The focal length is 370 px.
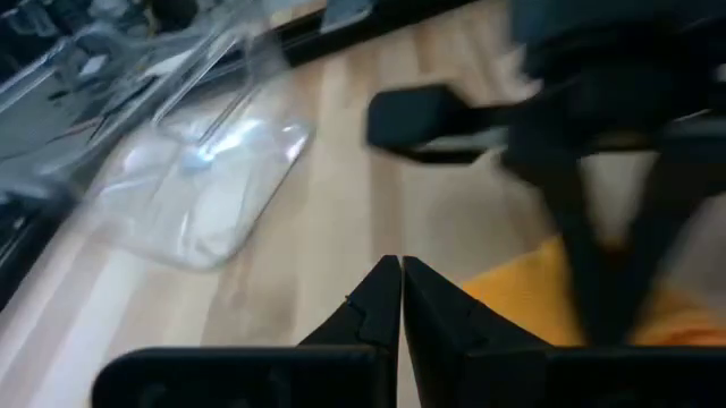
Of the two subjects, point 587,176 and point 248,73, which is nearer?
point 587,176

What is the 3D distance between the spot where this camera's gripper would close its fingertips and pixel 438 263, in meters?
0.078

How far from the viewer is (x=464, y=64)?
10.90 inches

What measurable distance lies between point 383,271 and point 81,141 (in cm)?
46.7

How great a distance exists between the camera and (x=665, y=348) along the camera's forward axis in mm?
36

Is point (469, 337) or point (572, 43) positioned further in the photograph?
point (572, 43)

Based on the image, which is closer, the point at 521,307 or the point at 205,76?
the point at 521,307

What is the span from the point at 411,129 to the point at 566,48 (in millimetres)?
59

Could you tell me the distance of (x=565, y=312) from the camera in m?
0.145

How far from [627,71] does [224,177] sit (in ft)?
0.890

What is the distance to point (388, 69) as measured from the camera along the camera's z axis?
31.1cm

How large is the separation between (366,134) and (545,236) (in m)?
0.096

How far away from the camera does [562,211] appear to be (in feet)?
0.429

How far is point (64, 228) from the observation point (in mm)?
340

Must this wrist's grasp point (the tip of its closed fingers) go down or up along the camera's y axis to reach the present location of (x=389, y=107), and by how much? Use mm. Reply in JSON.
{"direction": "up", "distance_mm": 61}

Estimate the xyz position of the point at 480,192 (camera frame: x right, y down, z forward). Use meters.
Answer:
(0.062, -0.008, 0.200)

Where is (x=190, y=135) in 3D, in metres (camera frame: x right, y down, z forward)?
(-0.177, -0.072, 0.366)

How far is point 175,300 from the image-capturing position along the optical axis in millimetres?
231

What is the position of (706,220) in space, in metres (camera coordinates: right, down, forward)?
(0.141, 0.005, 0.151)

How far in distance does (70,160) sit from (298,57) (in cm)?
27.2

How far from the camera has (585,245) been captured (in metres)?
0.128

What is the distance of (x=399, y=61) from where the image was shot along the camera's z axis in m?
0.311

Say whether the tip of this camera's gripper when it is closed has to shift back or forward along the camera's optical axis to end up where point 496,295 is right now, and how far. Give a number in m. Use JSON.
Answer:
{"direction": "forward", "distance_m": 0.050}

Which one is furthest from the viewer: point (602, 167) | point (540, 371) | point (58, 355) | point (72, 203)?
point (72, 203)

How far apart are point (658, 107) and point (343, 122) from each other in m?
0.207

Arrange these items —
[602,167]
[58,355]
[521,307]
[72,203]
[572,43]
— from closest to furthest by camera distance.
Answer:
[572,43]
[521,307]
[602,167]
[58,355]
[72,203]

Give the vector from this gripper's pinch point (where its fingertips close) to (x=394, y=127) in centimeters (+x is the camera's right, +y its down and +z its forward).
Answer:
(0.1, -5.2, 4.2)
